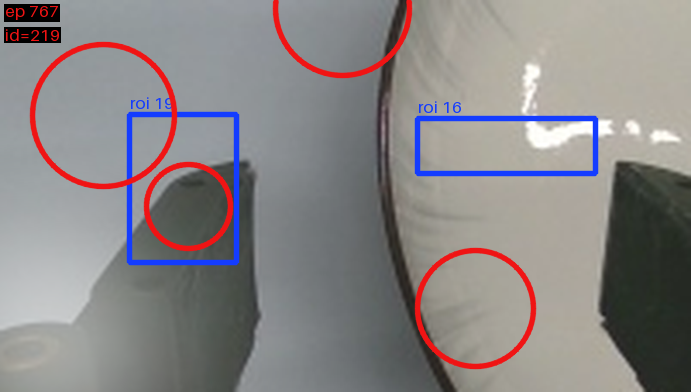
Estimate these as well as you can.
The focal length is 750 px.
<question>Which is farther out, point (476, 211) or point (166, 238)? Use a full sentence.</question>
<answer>Out of point (476, 211) and point (166, 238), the one further from the camera is point (476, 211).</answer>
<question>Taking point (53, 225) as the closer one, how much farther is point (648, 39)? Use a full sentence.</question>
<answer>Along the optical axis, point (648, 39) is offset behind point (53, 225) by 3.0 centimetres.</answer>
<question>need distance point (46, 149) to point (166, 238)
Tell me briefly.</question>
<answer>Point (46, 149) and point (166, 238) sit about 8.2 centimetres from each other.</answer>
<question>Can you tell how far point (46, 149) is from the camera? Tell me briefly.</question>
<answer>Point (46, 149) has a depth from the camera of 15.5 centimetres.</answer>
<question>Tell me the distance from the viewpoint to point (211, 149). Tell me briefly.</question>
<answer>The camera depth at point (211, 149) is 16.1 centimetres.</answer>
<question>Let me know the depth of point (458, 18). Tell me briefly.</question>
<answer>The camera depth at point (458, 18) is 16.0 centimetres.</answer>
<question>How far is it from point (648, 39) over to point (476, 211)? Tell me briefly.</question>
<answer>The straight-line distance between point (648, 39) and point (476, 211) is 6.6 centimetres.</answer>
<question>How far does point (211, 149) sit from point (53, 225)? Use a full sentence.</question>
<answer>The direct distance between point (53, 225) and point (211, 149) works out to 3.5 centimetres.</answer>
